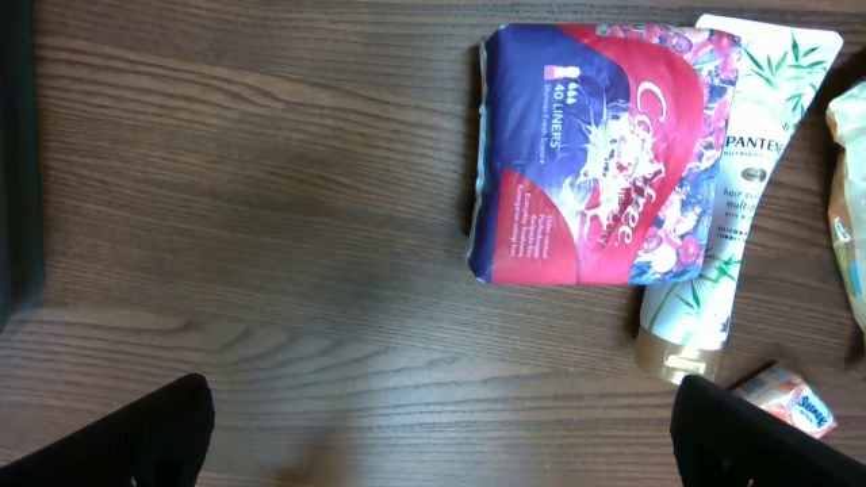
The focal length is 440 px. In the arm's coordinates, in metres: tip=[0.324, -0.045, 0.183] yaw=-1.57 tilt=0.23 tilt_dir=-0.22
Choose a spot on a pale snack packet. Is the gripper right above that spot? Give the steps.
Pale snack packet: pixel (777, 390)
Spot straight below the gripper: (417, 227)
Offset right in the image ≈ 0.250 m
Offset up in the image ≈ -0.110 m
Image right, in the arm's axes = (cos(yaw), sin(yaw)) = (cos(-1.57), sin(-1.57)) = (0.001, -1.000)
Image up, in the arm's axes = (-sin(yaw), cos(yaw)) = (1.000, 0.001)
Move = offset right * image right + offset up * image up = 0.250 * (0.001, -1.000) + (-0.110) * (1.000, 0.001) = (-0.110, -0.250) m
Target = tip + move = (0.324, -0.045) + (-0.110, -0.250) = (0.214, -0.295) m
Distance to move = sqrt((-0.110)^2 + (-0.250)^2) = 0.273 m
Lined up (within 0.02 m)? 0.273 >= 0.02, so no
